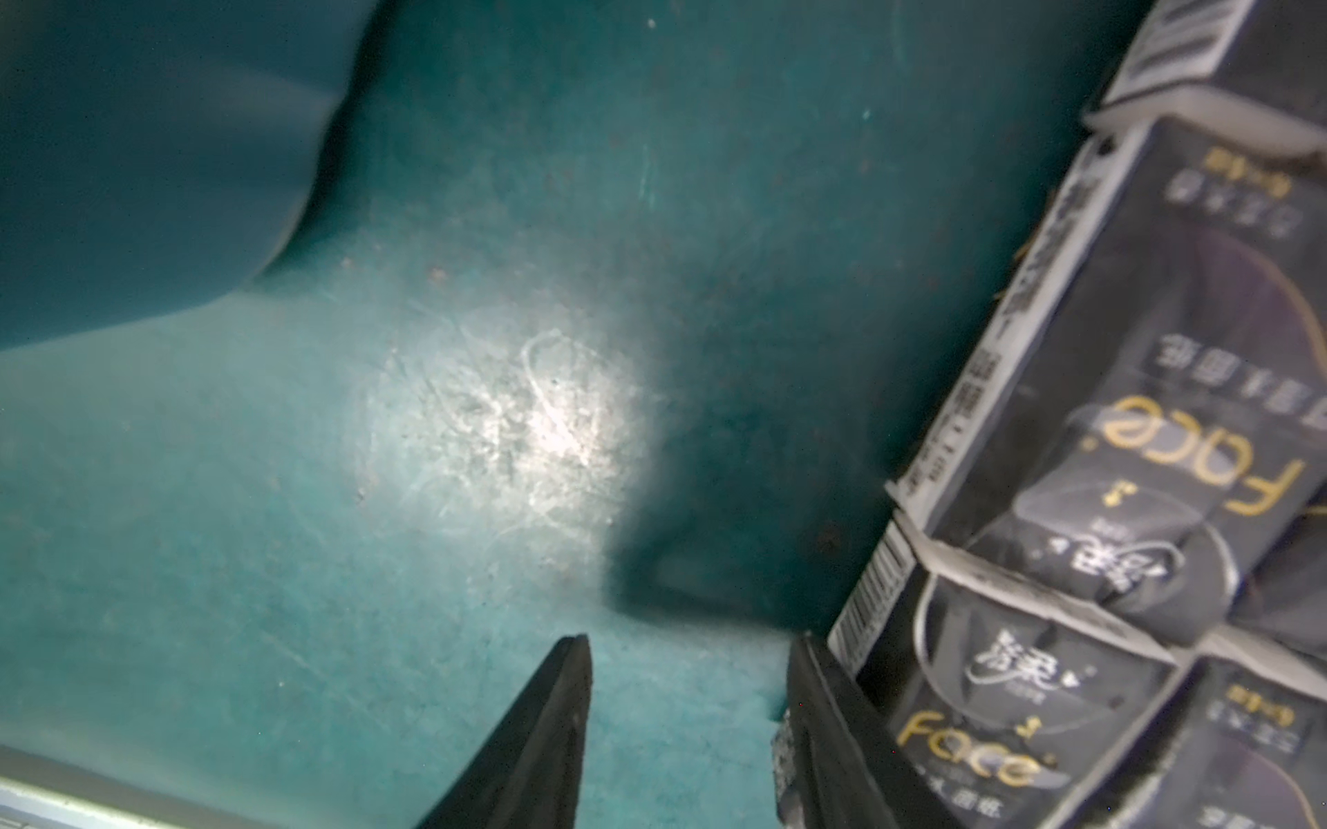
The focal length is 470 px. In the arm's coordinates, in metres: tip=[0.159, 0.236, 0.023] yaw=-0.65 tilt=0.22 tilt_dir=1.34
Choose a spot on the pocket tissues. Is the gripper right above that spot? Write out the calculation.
Pocket tissues: at (1149, 431)
Where the gripper would land: (675, 617)
Error right in the image: about 0.069 m
Error up in the image: about 0.055 m
Image right, in the arm's axes = (cos(yaw), sin(yaw)) = (cos(-0.65), sin(-0.65)) = (0.796, -0.605)
Image up, in the arm's axes = (-sin(yaw), cos(yaw)) = (0.605, 0.796)
Move = error right * image right + error up * image up = 0.069 * (0.796, -0.605) + 0.055 * (0.605, 0.796) = (0.088, 0.002) m
New position = tip + move = (0.159, 0.236) + (0.088, 0.002) = (0.247, 0.238) m
Distance to move = sqrt(0.088^2 + 0.002^2) = 0.088 m
Lined up (within 0.02 m)? 0.088 >= 0.02, so no
